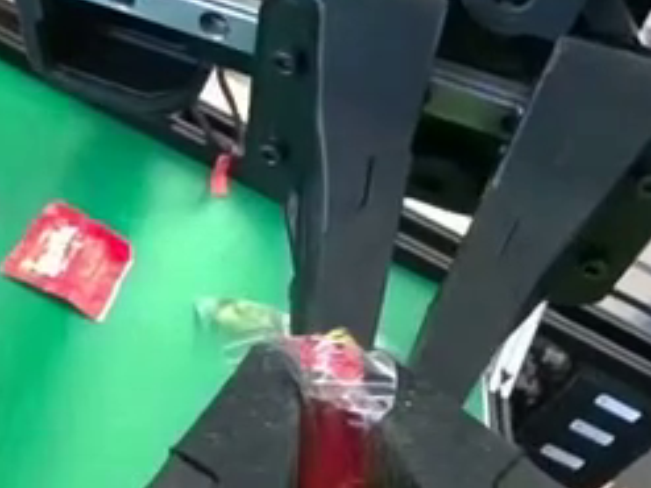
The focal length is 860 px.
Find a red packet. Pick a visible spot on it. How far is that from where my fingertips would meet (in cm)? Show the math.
Where the fingertips would meet: pixel (324, 387), depth: about 11.0 cm
Red packet: pixel (69, 259), depth: about 57.9 cm
Ahead = object depth - fingertip depth = 57.9 - 11.0 = 46.9 cm
Right of the fingertips: about -12.9 cm
Down from the fingertips: about -0.4 cm
Distance = sqrt(ahead^2 + right^2 + down^2) = sqrt(46.9^2 + (-12.9)^2 + (-0.4)^2) = 48.6 cm
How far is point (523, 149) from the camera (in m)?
0.13
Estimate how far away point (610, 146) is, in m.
0.13
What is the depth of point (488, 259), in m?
0.13
